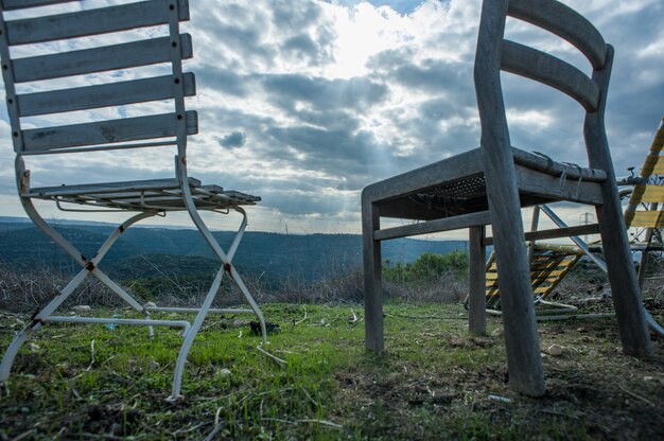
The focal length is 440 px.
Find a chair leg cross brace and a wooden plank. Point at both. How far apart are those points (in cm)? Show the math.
Chair leg cross brace: pixel (213, 292), depth ~ 98.9 cm
Wooden plank: pixel (100, 59), depth ~ 91.0 cm
Offset in the image plane ~ 54.2 cm
Depth offset = 98.9 - 91.0 = 7.9 cm
Straight-line distance = sqrt(offset in the image plane**2 + depth offset**2) = sqrt(54.2**2 + 7.9**2) = 54.8 cm
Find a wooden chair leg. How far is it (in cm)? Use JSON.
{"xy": [512, 275], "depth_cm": 80.9}
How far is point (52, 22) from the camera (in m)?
0.921
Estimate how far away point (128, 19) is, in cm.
89.5
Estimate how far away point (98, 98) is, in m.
0.906
